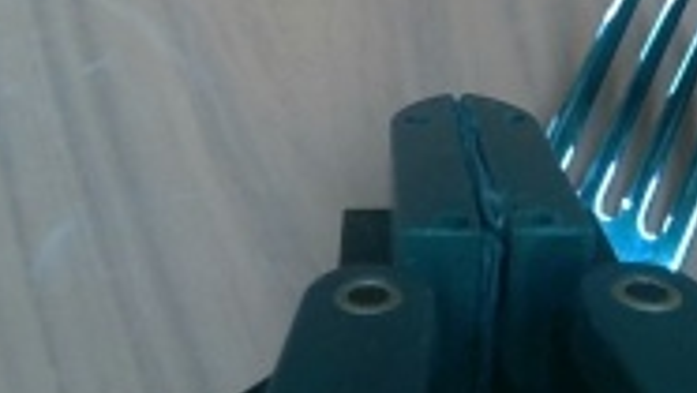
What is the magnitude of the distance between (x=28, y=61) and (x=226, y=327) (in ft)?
0.169

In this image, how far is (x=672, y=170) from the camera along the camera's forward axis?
119 mm

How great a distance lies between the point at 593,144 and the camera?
0.117 metres

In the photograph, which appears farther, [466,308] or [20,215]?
[20,215]

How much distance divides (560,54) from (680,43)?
0.019 metres

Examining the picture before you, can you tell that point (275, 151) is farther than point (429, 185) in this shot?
Yes

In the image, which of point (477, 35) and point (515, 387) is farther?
point (477, 35)

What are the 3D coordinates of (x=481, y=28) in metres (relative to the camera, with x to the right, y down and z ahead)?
(0.021, -0.026, 0.123)

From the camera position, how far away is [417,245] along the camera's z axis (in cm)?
7.5

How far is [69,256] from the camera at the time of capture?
12.4 centimetres

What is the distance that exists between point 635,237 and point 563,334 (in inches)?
1.41

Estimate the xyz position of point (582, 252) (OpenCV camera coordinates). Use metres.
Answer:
(0.022, 0.005, 0.075)

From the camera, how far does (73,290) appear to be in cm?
12.3

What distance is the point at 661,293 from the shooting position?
0.069m

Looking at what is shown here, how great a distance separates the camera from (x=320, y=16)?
125 millimetres

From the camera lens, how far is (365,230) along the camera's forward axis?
0.287 ft
